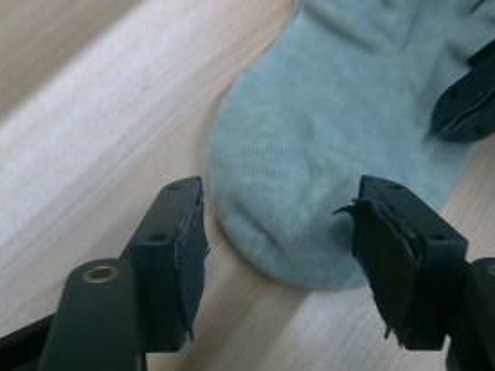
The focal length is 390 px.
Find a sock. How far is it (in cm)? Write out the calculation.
Location: (324, 117)
Opposite edges: (247, 72), (461, 165)
Apparent span = √((461 − 247)² + (165 − 72)²) = 233 px
True span ≈ 8.4 cm
Depth = focal length × true span / apparent span = 390 × 8.4 / 233 = 14.1 cm
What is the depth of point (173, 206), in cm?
9.0
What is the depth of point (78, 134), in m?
0.118
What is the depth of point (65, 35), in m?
0.123
